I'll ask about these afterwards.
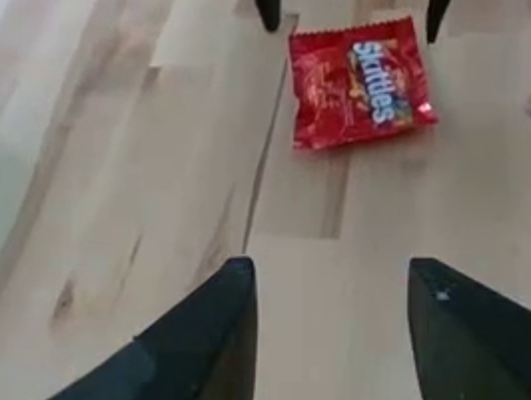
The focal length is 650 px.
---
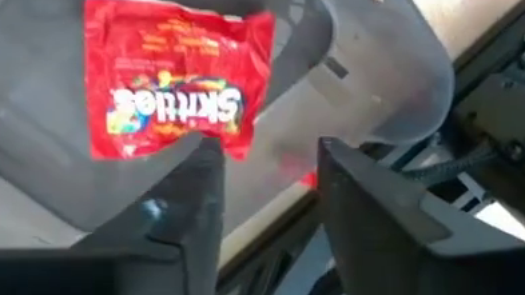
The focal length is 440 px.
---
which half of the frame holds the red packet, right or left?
left

